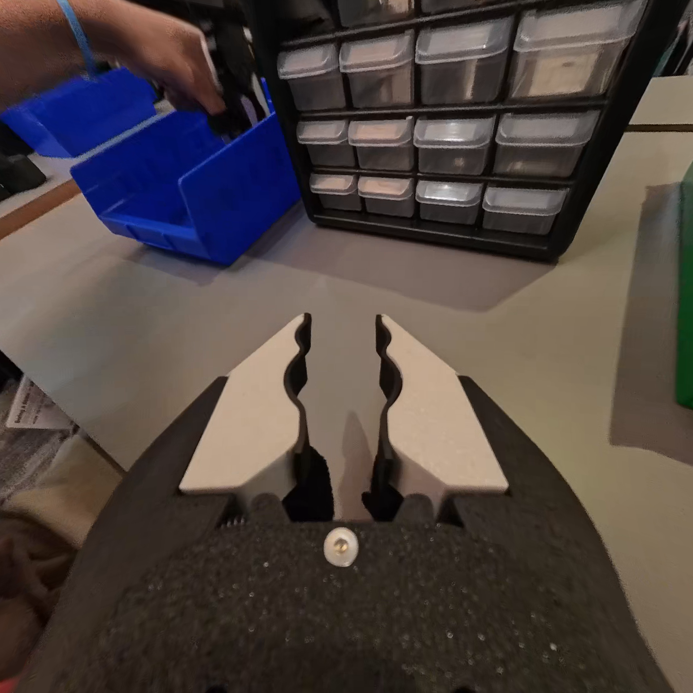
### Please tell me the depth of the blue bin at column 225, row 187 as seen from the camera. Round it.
About 30 centimeters

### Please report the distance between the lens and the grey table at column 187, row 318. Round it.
About 31 centimeters

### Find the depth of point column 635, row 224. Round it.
About 26 centimeters

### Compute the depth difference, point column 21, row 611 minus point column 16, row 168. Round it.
About -40 centimeters

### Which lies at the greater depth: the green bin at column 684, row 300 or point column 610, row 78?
The green bin at column 684, row 300

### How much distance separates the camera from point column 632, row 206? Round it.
About 28 centimeters

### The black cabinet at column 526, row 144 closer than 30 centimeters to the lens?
Yes

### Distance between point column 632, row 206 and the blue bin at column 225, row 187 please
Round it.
About 40 centimeters

